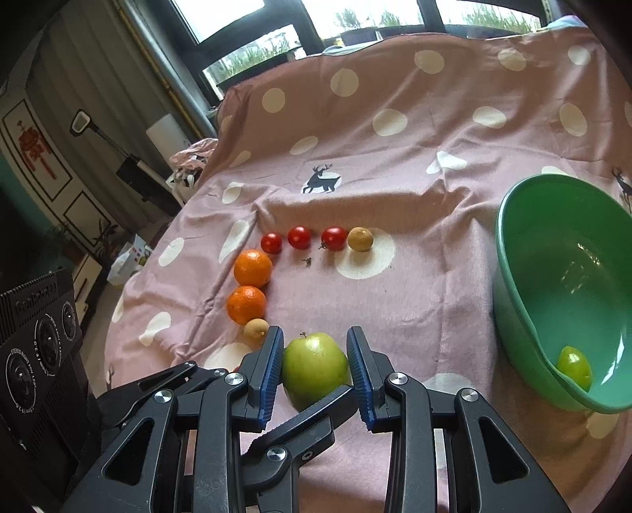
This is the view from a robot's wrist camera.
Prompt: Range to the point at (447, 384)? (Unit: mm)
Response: 139

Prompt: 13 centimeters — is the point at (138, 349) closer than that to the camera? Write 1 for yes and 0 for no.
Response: 0

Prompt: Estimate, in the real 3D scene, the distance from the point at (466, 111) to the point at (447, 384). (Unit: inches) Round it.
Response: 18

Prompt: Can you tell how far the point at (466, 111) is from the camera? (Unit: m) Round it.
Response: 0.31

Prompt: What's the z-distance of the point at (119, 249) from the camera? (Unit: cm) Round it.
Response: 166

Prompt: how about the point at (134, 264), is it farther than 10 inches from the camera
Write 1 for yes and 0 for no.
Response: 1

